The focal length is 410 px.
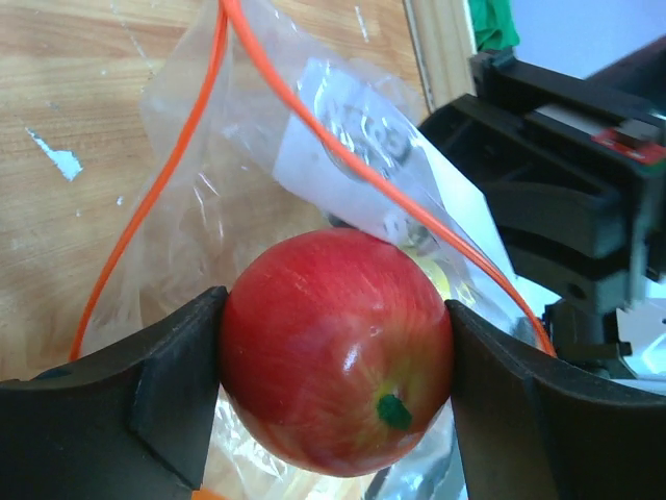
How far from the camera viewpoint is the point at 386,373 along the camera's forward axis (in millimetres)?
104

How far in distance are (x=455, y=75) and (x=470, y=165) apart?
0.258m

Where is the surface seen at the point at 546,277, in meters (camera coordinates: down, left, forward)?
(0.009, -0.078, 0.153)

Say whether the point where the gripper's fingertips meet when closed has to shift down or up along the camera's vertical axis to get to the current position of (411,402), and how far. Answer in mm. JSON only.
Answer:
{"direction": "down", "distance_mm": 21}

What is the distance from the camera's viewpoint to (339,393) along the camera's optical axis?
0.330ft

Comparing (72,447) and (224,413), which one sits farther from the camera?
(224,413)

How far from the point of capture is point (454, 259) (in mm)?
130

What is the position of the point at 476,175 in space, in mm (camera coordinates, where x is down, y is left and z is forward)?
(-32, -56, 166)

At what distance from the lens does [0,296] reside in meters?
0.112

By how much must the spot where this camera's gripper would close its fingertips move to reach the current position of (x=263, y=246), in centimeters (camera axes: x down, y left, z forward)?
(-2.2, 3.6, 5.1)

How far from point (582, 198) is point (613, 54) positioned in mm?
621

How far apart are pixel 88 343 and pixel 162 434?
61mm

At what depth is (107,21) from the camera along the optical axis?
144 millimetres

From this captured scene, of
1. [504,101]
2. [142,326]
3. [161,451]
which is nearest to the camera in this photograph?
[161,451]

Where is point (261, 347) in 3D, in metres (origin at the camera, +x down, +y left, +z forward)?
(0.024, 0.020, 0.106)

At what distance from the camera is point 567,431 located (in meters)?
0.064

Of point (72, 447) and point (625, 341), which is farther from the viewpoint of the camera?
point (625, 341)

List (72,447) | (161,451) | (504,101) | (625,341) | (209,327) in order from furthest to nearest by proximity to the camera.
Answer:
(625,341) → (504,101) → (209,327) → (161,451) → (72,447)

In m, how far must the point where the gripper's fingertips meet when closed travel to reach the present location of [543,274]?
0.079

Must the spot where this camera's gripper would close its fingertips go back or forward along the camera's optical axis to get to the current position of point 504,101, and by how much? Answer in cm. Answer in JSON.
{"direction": "forward", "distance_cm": 2.1}

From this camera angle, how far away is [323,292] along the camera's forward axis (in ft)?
0.354

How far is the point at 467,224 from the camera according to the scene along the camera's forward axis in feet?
0.405

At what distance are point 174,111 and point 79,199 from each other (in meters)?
0.054

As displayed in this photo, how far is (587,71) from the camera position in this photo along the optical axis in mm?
597

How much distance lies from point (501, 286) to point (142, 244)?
0.412 feet

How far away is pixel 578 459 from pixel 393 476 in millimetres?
258
